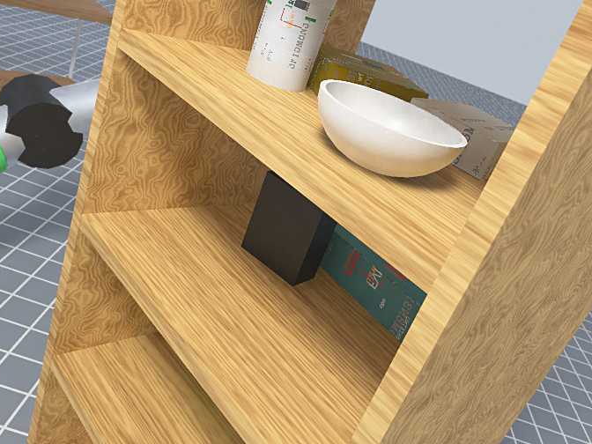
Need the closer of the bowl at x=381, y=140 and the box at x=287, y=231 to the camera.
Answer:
The bowl
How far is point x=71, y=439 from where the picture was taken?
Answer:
60.5 cm
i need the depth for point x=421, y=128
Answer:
35.0 cm
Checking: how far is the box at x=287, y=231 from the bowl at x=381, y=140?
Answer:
19.5 cm
